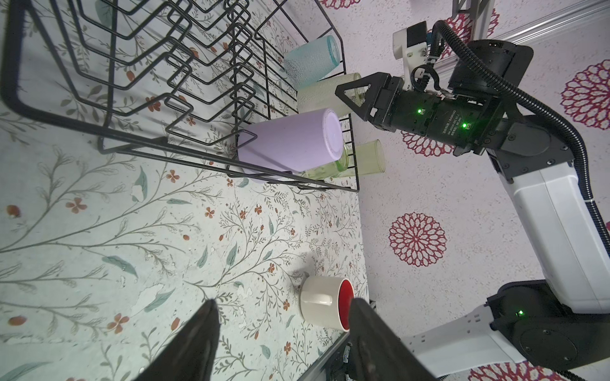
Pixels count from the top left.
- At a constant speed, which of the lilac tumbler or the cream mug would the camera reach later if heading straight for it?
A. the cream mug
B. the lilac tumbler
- A.
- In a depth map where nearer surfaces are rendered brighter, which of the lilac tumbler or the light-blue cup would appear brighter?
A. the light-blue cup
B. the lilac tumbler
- B.
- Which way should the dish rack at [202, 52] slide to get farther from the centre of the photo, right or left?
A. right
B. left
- B.
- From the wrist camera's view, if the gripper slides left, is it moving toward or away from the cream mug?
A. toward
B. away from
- B.
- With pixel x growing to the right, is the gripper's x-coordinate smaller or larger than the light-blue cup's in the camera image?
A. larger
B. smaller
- B.
